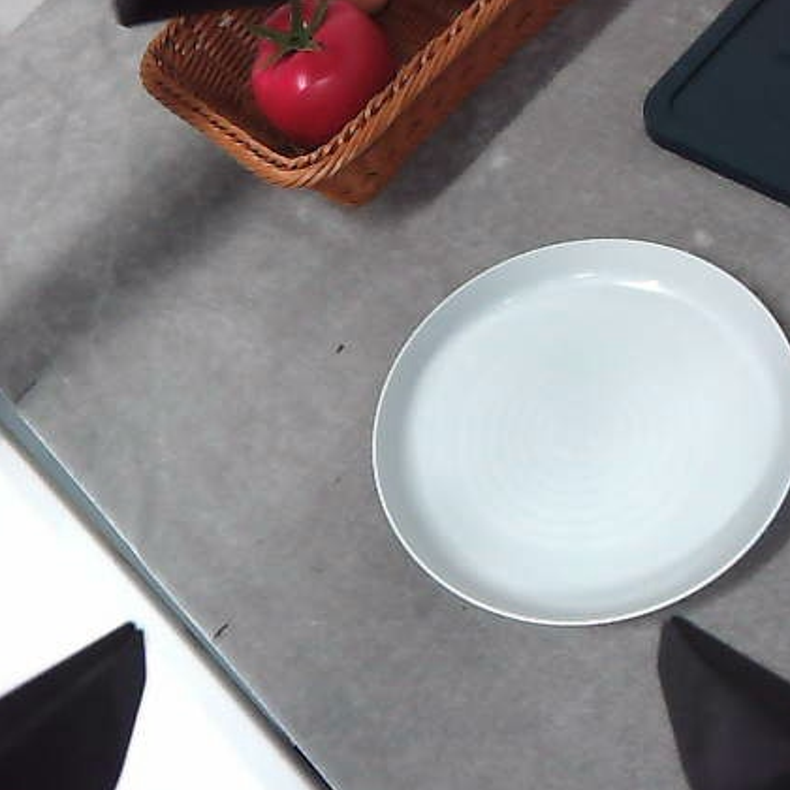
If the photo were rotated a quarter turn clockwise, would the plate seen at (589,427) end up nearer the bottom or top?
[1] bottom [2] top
[1]

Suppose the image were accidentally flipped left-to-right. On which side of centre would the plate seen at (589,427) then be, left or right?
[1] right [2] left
[2]

